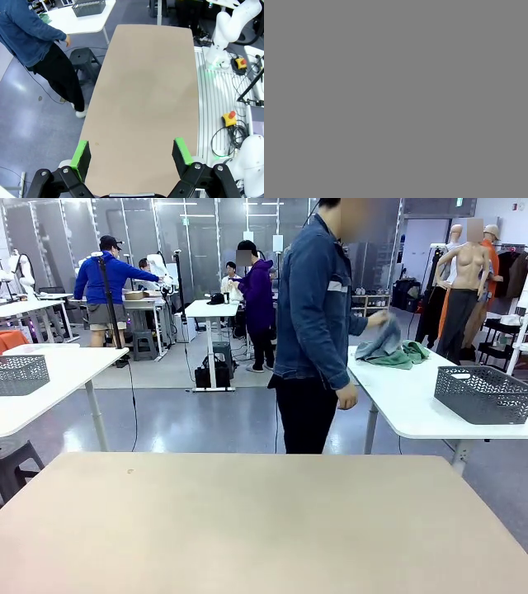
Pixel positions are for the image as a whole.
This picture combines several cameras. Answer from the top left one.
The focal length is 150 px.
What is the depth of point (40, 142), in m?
1.683
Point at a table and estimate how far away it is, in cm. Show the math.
Location: (148, 82)
Edge pixels: (88, 110), (198, 110)
Apparent size = 198 - 88 = 110 px
Physical size ≈ 60.2 cm
Depth = focal length * physical size / apparent size = 150 * 60.2 / 110 = 82.1 cm
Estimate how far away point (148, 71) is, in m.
0.879
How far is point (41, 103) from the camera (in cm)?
193.9
